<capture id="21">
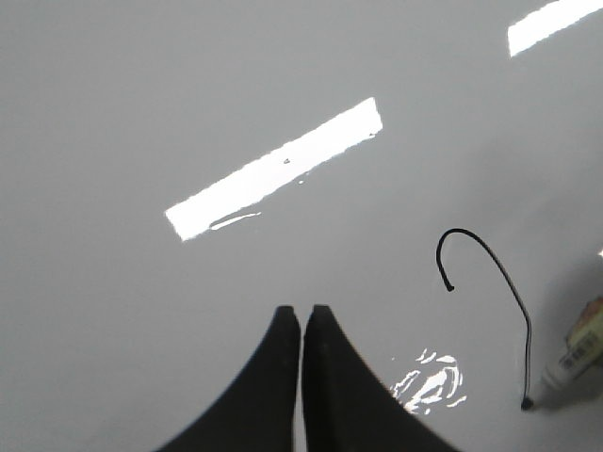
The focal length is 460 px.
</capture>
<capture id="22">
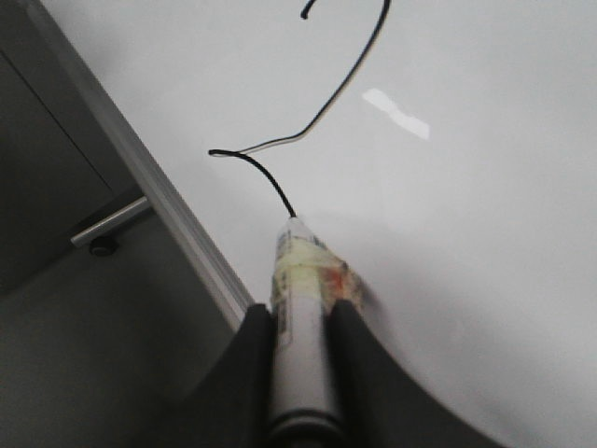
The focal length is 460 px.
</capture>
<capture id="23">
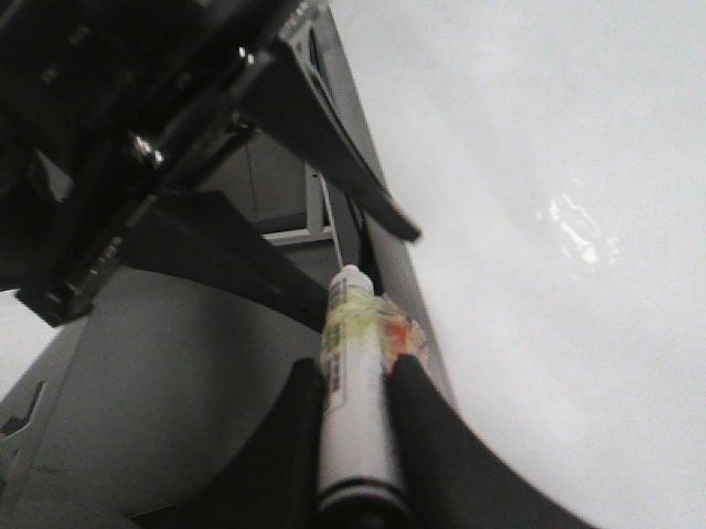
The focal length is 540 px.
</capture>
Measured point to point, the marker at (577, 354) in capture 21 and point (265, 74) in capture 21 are 260 mm apart.
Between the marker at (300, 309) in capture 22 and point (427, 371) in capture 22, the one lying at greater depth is point (427, 371) in capture 22.
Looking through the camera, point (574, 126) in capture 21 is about 341 mm away.
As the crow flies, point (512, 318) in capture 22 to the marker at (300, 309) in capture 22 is 83 mm.
